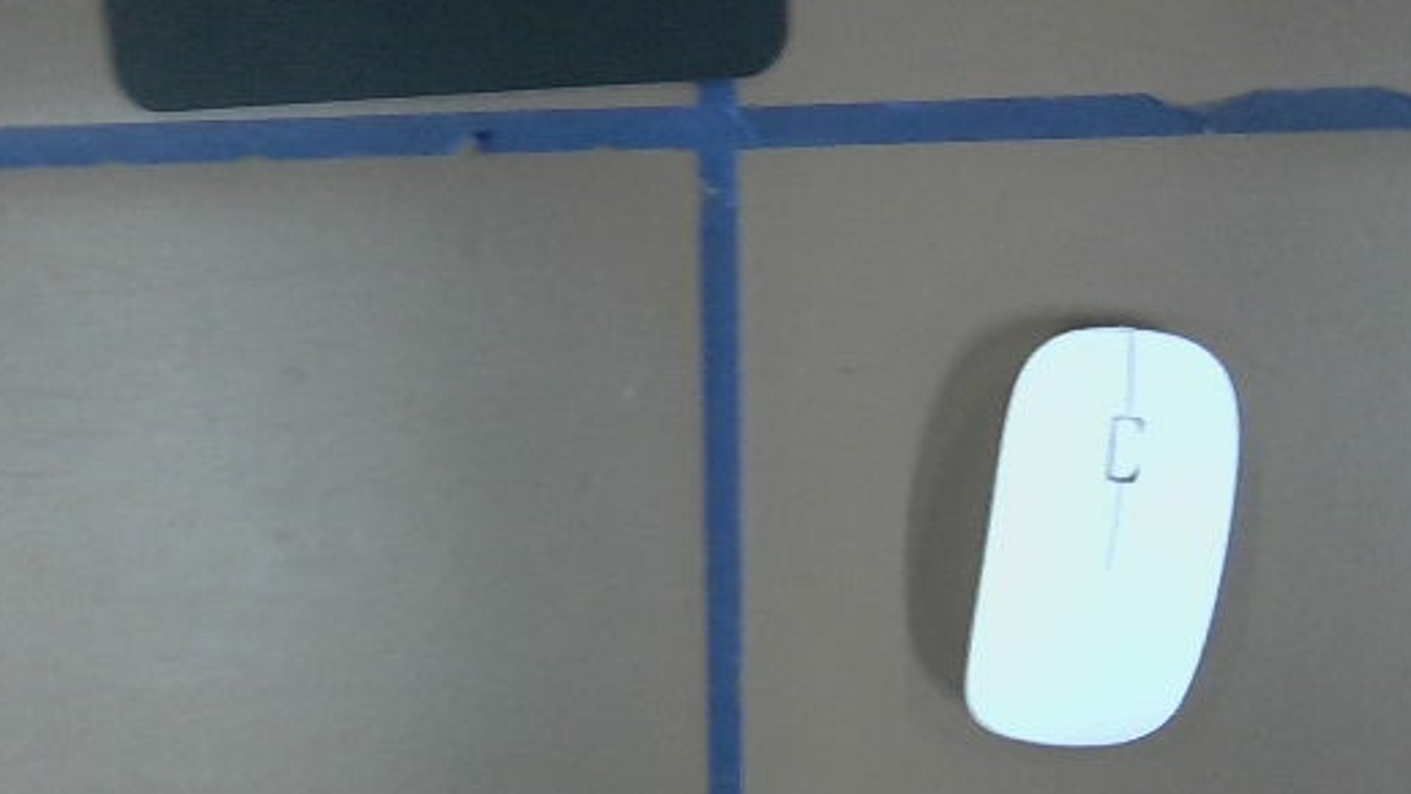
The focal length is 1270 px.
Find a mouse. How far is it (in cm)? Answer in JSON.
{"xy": [1114, 495], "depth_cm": 30.5}
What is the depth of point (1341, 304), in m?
0.311
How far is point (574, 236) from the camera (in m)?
0.315
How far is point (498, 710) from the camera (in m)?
0.356
